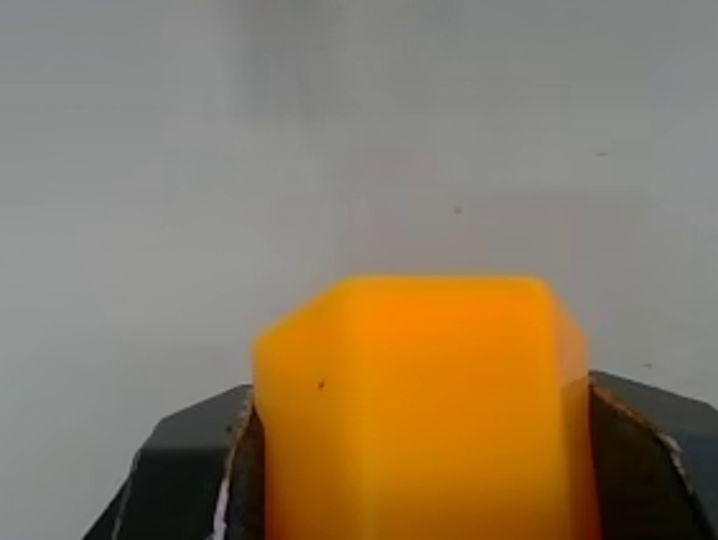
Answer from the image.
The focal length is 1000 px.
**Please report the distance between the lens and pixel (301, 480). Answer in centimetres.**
8.2 centimetres

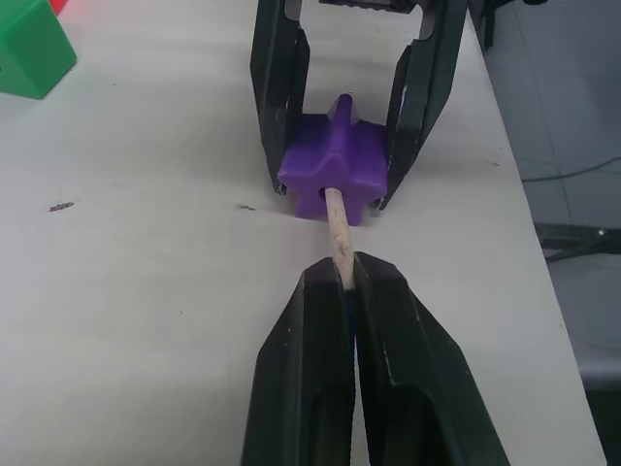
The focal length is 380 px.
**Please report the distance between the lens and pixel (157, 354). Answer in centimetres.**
10.5 centimetres

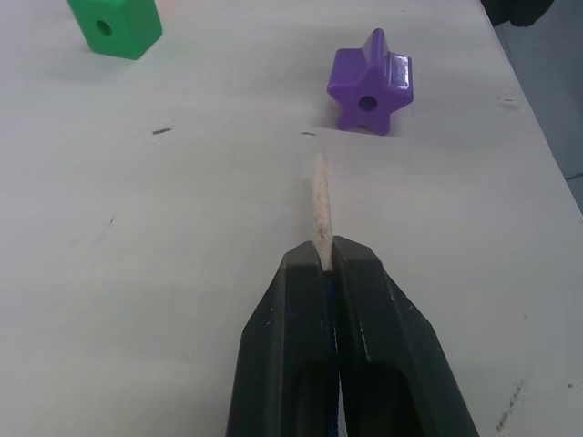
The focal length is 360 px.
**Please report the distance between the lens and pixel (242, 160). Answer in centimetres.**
14.5 centimetres

